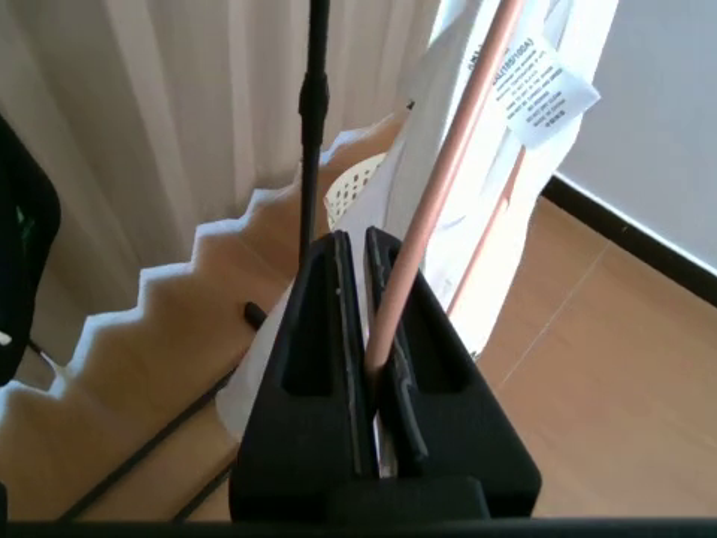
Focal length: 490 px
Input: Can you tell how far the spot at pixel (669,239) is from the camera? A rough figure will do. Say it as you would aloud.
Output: one hundred twenty-eight centimetres
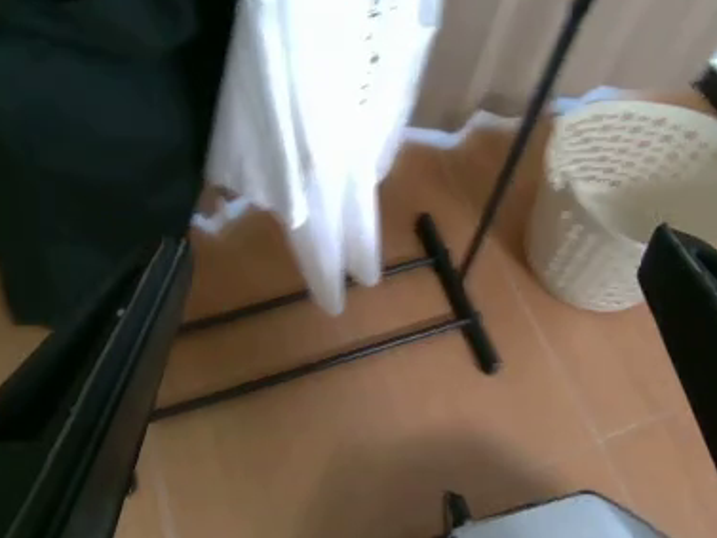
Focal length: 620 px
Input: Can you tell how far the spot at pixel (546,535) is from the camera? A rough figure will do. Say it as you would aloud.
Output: eighty-nine centimetres
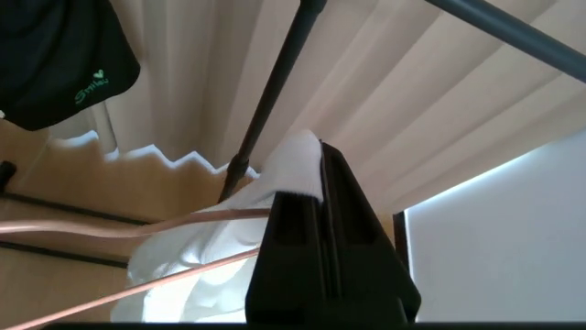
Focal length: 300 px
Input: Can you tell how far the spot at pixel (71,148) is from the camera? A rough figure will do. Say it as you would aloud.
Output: one hundred nine centimetres
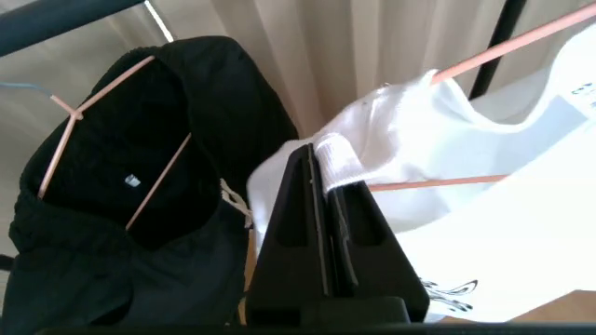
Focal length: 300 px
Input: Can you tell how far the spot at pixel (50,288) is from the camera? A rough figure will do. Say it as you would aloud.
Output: twenty-eight centimetres
